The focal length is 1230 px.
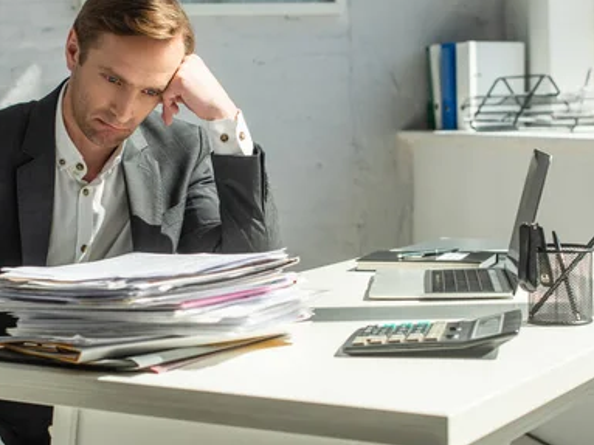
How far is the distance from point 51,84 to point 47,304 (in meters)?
2.81

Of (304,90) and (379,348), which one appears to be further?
(304,90)

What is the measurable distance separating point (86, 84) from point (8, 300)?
620 millimetres

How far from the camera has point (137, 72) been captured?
1.80 meters

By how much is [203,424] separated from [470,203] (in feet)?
9.14

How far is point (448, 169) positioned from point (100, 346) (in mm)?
2887

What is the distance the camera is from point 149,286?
1.24 metres

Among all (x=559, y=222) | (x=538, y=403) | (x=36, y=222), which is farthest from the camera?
(x=559, y=222)

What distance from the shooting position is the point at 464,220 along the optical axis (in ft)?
12.9

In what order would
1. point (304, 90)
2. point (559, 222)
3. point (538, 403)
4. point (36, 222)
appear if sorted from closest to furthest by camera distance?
point (538, 403)
point (36, 222)
point (559, 222)
point (304, 90)

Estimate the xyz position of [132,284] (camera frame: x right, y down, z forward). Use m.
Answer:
(-0.17, 0.06, 1.24)

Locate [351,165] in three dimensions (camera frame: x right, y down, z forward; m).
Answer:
(0.19, -0.20, 4.24)

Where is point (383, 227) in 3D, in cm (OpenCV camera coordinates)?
(30, 2, 430)

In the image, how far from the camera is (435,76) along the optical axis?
415cm

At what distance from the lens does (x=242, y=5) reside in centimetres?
402

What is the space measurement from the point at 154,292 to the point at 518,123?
8.88 feet

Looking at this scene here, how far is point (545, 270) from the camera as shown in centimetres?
147

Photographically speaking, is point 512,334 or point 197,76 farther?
point 197,76

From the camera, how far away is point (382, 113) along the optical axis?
4251 millimetres

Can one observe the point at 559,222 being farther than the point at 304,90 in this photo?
No

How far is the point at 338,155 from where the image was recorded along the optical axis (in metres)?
4.22

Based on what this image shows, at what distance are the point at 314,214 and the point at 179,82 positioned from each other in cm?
236

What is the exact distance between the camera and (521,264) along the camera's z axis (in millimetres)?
1519
